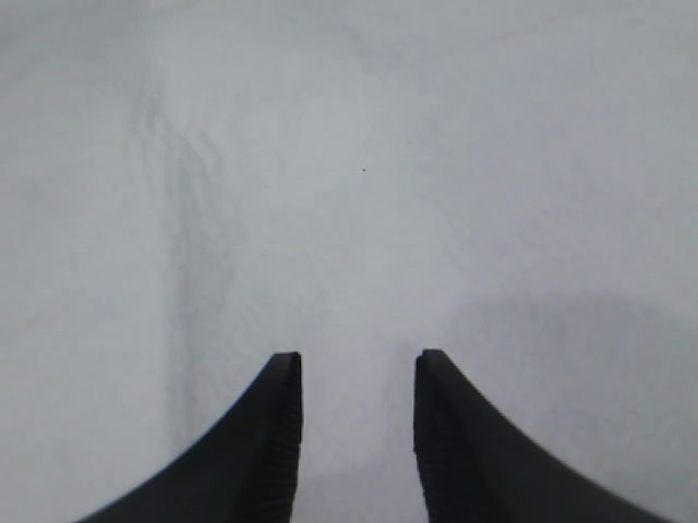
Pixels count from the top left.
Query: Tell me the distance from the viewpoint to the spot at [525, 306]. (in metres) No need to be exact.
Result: Relative to the camera, the spot at [525, 306] sits at a depth of 0.21m.
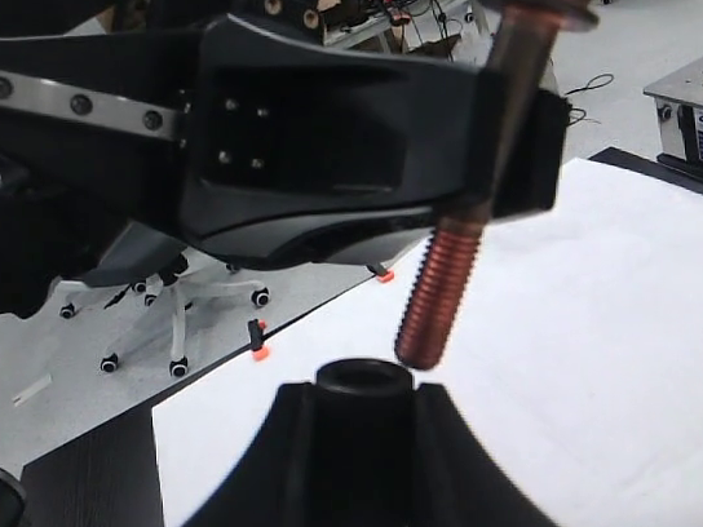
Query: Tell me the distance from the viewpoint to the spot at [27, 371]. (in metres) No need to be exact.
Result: Relative to the camera, the spot at [27, 371] sits at a depth of 2.74m.
